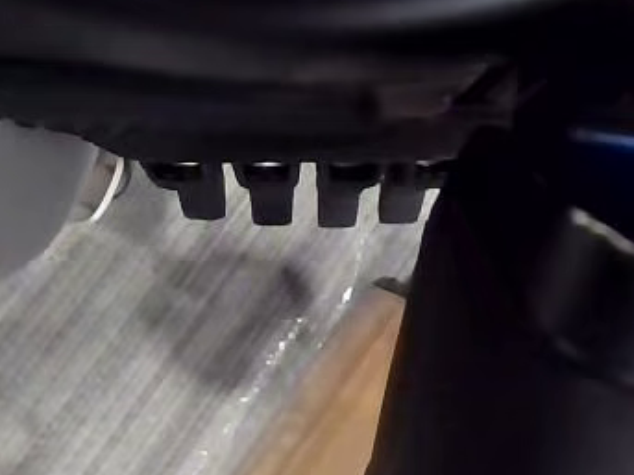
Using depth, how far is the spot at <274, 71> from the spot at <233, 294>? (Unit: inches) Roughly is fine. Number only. 23
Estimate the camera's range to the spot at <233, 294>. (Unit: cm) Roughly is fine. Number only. 62
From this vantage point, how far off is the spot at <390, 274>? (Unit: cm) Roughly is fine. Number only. 69
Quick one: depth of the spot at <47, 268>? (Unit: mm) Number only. 543
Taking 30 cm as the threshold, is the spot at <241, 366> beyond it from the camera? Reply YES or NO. YES.
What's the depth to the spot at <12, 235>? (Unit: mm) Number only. 115
